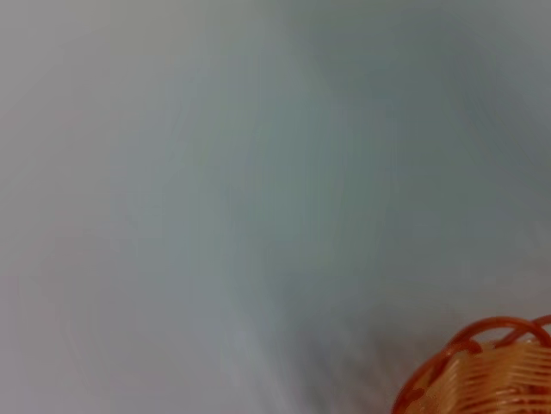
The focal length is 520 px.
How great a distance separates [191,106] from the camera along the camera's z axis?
0.796 feet

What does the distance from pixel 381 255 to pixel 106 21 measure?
0.169 meters

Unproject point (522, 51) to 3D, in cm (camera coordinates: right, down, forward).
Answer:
(12.8, -8.0, 26.9)

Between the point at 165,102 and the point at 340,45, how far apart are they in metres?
0.090

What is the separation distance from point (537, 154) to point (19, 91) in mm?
241

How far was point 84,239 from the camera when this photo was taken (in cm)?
22.0

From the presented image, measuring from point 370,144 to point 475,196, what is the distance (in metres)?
0.053

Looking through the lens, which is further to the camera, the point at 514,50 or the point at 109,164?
the point at 514,50

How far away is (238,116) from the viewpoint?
9.59 inches

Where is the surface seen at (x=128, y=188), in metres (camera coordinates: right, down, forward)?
(-0.061, -0.009, 0.228)

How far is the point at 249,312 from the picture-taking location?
21.8 centimetres

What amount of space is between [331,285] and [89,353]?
0.101 meters

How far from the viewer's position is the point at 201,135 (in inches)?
9.41

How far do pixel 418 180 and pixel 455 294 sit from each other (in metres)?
0.053

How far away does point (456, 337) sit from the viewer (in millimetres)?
222

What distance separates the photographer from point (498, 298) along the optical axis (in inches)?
9.04

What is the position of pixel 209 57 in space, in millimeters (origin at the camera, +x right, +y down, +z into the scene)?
(-29, -73, 251)

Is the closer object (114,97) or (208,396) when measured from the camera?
(208,396)

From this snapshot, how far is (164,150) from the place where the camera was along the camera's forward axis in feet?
0.772

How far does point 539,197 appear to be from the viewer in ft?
0.807

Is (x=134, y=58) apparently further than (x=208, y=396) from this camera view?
Yes
